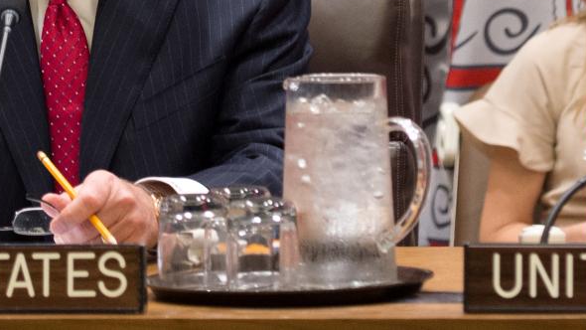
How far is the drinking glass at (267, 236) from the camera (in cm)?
403.7
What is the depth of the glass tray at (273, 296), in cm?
399.1
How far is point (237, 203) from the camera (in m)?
4.091
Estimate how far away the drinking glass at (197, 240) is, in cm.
406.4
